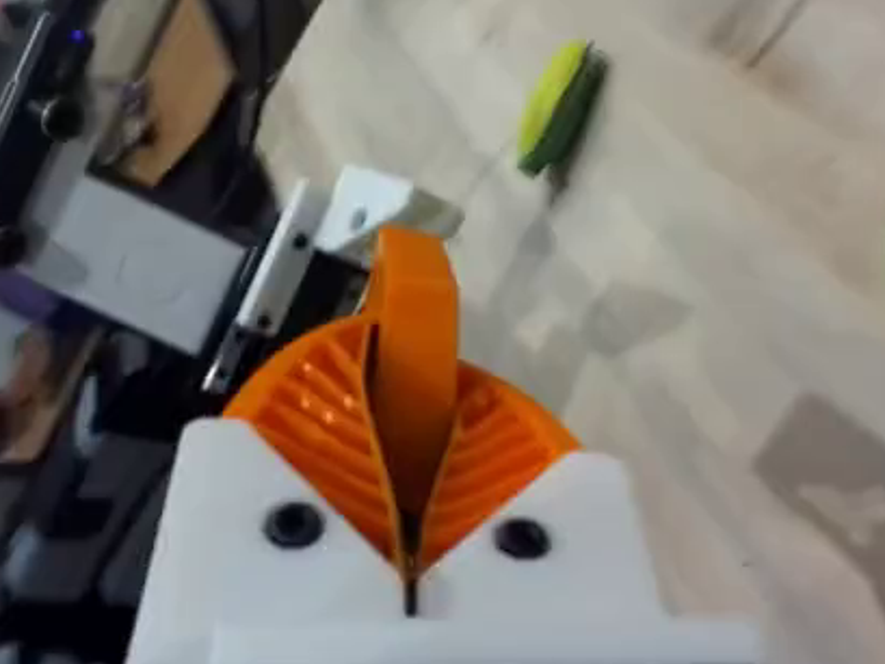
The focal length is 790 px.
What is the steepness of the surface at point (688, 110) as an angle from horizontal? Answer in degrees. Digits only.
0
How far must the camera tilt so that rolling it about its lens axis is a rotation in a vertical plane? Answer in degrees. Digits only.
37
